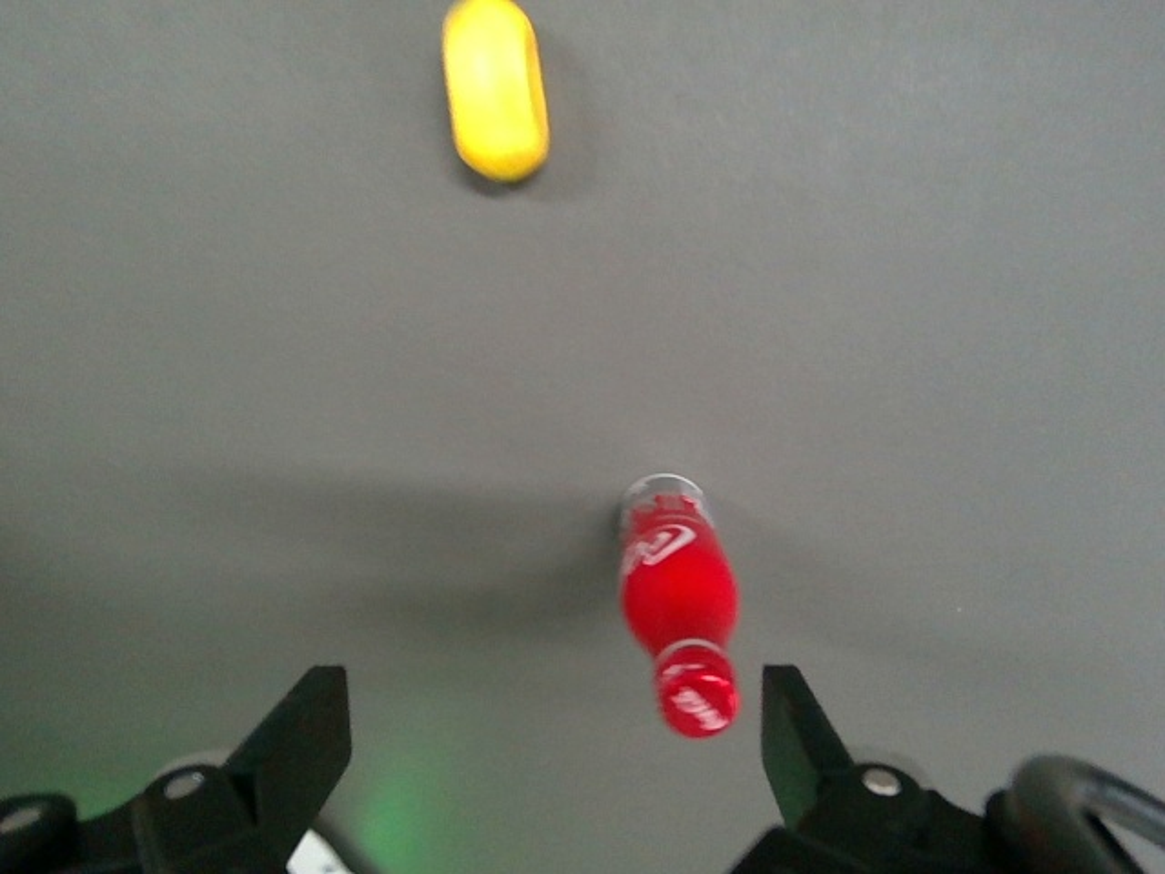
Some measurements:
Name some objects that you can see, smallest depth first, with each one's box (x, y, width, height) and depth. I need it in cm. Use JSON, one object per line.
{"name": "red bottle", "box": [621, 473, 118, 264], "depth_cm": 27.0}
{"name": "yellow capsule-shaped object", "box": [442, 0, 108, 182], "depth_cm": 31.9}

